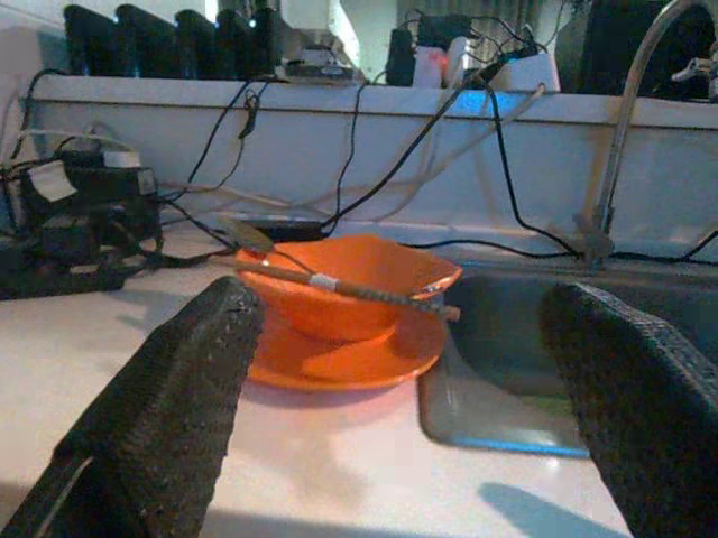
From the viewpoint of this photo, the surface at (367, 229) is seventy centimetres away.
Relative to the camera, the bowl at (348, 318) sits at a depth of thirty-five centimetres.
Looking through the camera, the surface at (349, 460) is about twenty-six centimetres away.
The actual distance between the bowl at (348, 318) and the surface at (440, 191) is close to thirty-eight centimetres.
